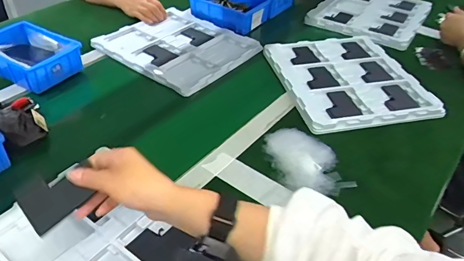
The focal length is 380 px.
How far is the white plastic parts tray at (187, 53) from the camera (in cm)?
93.7
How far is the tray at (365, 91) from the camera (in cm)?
84.5
